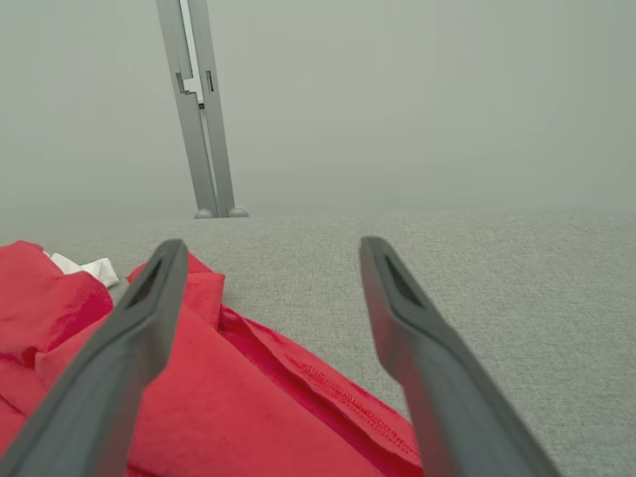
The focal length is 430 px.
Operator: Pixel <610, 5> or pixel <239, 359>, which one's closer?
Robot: pixel <239, 359>
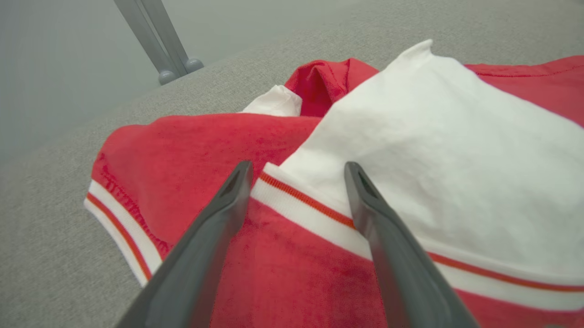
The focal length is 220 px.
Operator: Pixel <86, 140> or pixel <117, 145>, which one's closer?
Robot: pixel <117, 145>
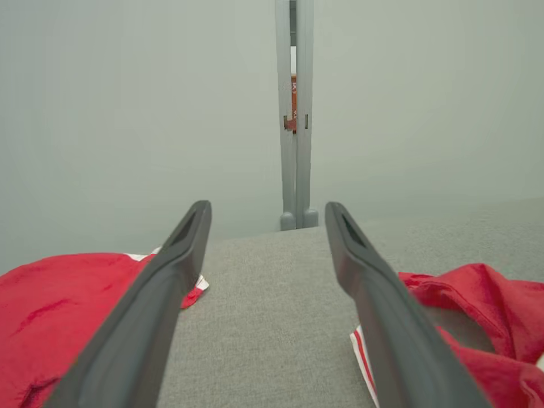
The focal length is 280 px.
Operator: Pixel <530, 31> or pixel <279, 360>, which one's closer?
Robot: pixel <279, 360>
